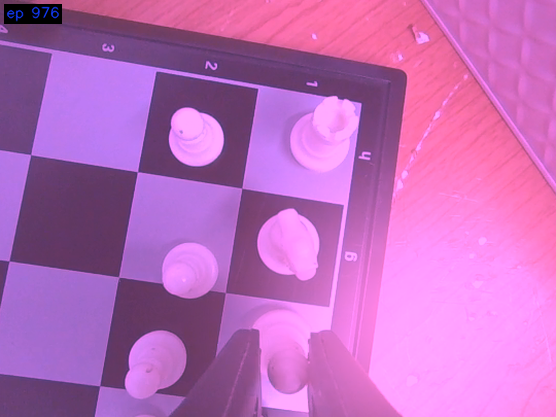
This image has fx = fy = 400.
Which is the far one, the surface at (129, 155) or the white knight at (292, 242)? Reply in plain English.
When the surface at (129, 155) and the white knight at (292, 242) are compared by camera distance, the farther is the surface at (129, 155).
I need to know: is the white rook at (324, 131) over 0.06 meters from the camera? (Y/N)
Y
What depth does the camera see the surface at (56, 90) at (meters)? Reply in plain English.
The estimated depth of the surface at (56, 90) from the camera is 0.120 meters.
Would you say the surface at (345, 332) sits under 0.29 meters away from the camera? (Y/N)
Y
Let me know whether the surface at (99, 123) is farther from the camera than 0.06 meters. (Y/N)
Y
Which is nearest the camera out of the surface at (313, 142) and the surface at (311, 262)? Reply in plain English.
In the depth comparison of the surface at (313, 142) and the surface at (311, 262), the closer one is the surface at (311, 262).
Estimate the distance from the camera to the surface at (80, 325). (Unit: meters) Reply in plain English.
The surface at (80, 325) lies at roughly 0.116 meters from the camera.
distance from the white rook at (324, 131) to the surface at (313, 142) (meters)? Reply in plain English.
A string stretched from the white rook at (324, 131) to the surface at (313, 142) would measure 0.016 meters.
